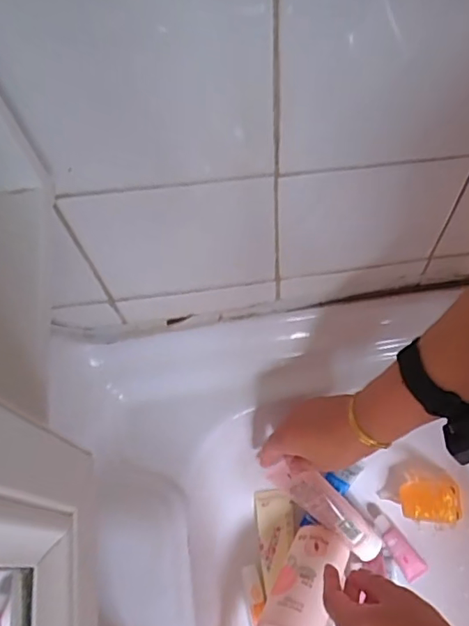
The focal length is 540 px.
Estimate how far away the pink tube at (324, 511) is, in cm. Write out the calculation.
Opposite edges: (278, 462), (379, 552)
Physical span ≈ 14.6 cm
Span in pixels = sqrt((379 - 278)^2 + (552 - 462)^2) = 135 px
Depth = focal length * physical span / span in pixels = 540 * 14.6 / 135 = 58.4 cm
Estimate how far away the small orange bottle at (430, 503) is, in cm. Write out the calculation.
Opposite edges: (399, 501), (460, 501)
Physical span ≈ 6.6 cm
Span in pixels = 460 - 399 = 61 px
Depth = focal length * physical span / span in pixels = 540 * 6.6 / 61 = 58.4 cm
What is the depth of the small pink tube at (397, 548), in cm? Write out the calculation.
Opposite edges: (378, 515), (419, 577)
Physical span ≈ 8.2 cm
Span in pixels = sqrt((419 - 378)^2 + (577 - 515)^2) = 74 px
Depth = focal length * physical span / span in pixels = 540 * 8.2 / 74 = 59.8 cm
